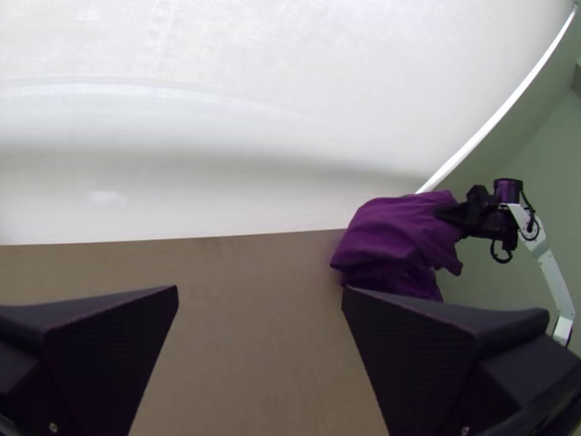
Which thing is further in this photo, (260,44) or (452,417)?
(260,44)

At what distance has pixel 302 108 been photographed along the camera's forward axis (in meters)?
0.442

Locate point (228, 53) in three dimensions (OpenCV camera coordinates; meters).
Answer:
(-0.073, -0.209, 0.303)

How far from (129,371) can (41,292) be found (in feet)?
1.185

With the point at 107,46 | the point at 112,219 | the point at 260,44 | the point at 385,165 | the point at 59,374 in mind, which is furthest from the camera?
the point at 385,165

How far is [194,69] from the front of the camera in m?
0.301

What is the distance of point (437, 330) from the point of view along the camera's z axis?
0.184 feet

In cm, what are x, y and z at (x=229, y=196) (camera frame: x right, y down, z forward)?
(-12.2, -4.3, 55.1)

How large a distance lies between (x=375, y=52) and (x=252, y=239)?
0.409m

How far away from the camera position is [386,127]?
1.931ft

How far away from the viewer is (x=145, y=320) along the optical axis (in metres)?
0.075

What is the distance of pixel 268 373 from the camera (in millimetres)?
378

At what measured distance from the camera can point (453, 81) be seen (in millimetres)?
529

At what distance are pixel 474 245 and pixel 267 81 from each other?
71.49 inches

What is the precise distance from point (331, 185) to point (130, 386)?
0.667 m

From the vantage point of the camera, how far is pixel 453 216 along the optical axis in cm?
46.0

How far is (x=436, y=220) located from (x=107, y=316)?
0.520m

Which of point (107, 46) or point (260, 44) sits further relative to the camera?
point (260, 44)

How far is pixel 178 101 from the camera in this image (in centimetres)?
33.0

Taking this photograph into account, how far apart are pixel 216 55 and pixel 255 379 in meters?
0.452

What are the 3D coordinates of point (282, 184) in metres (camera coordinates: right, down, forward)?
(-0.018, -0.073, 0.603)

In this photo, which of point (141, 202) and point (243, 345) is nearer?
point (243, 345)

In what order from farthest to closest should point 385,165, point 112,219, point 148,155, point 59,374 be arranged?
1. point 385,165
2. point 112,219
3. point 148,155
4. point 59,374
